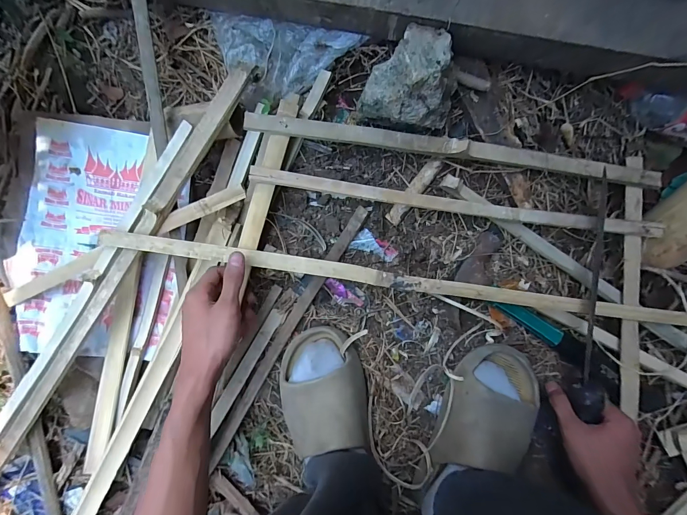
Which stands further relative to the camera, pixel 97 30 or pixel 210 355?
pixel 97 30

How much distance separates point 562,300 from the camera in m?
0.417

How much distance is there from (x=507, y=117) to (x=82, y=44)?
570mm

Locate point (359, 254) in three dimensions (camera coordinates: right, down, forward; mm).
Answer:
(21, -4, 459)

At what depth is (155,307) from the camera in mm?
477

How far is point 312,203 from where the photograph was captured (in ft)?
1.512

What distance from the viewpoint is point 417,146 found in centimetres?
40.1

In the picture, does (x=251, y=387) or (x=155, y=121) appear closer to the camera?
(x=155, y=121)

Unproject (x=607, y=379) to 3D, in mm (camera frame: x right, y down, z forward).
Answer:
(345, 160, 442)

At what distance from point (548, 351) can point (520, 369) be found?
0.061 m

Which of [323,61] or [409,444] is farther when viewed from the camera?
[409,444]

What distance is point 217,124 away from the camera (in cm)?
39.7

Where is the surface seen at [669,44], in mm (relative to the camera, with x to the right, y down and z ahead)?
(319, -208, 331)

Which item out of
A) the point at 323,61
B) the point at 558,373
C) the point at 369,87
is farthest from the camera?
the point at 558,373

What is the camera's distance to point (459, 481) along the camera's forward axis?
386mm

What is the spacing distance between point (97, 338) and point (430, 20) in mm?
578

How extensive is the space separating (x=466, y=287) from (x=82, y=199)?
0.526 metres

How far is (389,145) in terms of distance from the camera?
0.405 meters

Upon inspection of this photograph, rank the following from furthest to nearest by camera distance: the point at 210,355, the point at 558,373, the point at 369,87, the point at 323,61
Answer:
1. the point at 558,373
2. the point at 323,61
3. the point at 369,87
4. the point at 210,355

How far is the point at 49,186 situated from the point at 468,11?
0.561 metres

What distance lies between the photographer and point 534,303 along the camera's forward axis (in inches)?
16.61

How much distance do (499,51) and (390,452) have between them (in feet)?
1.706

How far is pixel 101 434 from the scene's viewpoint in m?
0.477
